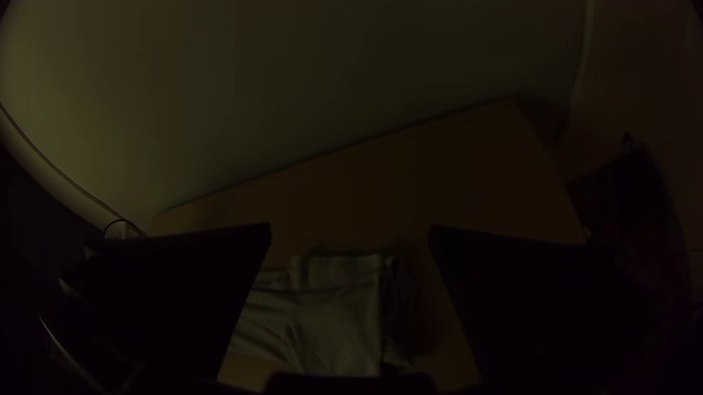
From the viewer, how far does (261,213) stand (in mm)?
529

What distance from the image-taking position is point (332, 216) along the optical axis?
0.456m

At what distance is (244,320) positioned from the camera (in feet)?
1.284

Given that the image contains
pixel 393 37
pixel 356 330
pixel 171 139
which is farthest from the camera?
pixel 171 139

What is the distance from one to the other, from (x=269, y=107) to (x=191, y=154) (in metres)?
0.270

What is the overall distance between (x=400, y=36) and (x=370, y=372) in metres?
0.510

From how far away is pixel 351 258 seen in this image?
0.391 m

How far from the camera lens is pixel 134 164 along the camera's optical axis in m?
0.548

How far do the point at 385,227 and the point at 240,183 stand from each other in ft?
1.367

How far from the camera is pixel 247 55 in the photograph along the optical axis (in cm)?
37.1

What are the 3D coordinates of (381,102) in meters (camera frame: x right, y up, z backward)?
(0.062, 0.127, -0.480)

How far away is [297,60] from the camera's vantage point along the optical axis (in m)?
0.393

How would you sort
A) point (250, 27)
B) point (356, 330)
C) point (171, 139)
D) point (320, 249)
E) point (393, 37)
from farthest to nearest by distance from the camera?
point (171, 139), point (320, 249), point (393, 37), point (250, 27), point (356, 330)

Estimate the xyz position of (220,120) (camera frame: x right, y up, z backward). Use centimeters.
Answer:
(-27.4, 9.8, -47.5)

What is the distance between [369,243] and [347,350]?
0.178 m

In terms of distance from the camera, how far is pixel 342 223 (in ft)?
1.440

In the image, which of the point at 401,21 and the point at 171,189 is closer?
the point at 401,21

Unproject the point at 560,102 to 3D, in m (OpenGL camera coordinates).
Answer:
(0.575, 0.178, -0.491)

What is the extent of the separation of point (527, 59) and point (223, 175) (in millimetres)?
794

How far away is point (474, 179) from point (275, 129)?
400 mm

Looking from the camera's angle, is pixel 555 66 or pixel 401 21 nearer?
pixel 401 21

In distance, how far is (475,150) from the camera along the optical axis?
0.410 m
